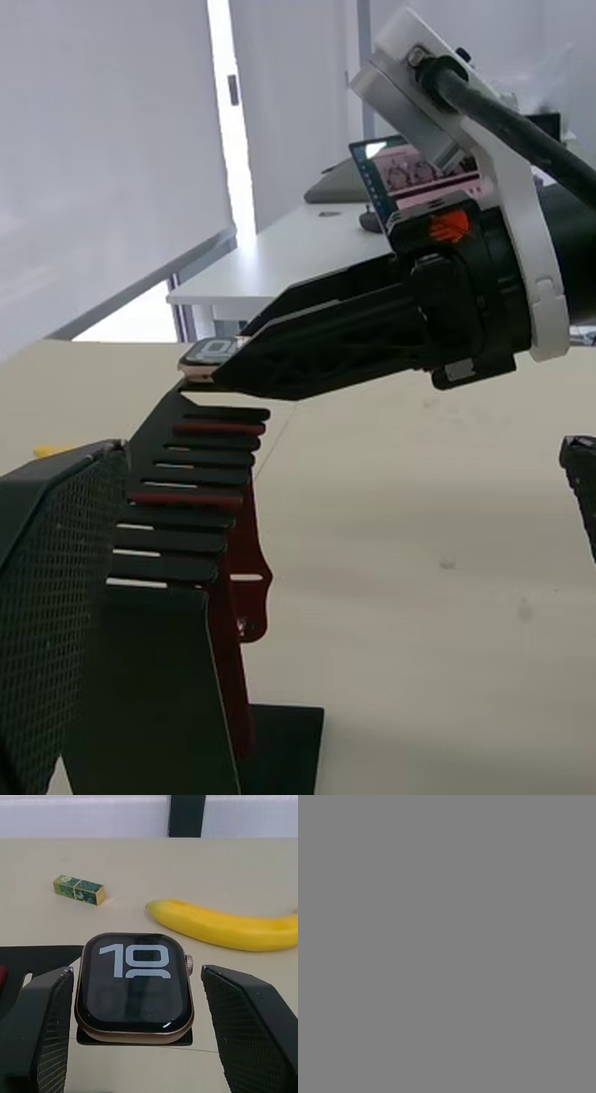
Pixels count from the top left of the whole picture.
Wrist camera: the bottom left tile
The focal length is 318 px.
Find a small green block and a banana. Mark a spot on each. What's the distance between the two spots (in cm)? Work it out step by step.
Small green block: at (79, 888), depth ≈ 42.3 cm
Banana: at (227, 926), depth ≈ 33.6 cm
Difference in the image plane ≈ 17.3 cm
Depth difference = 42.3 − 33.6 = 8.7 cm
Total distance = √(difference in the image plane² + depth difference²) = √(17.3² + 8.7²) = 19.4 cm
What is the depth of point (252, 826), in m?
0.655
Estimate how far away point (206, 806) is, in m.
0.647
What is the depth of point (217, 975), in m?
0.094
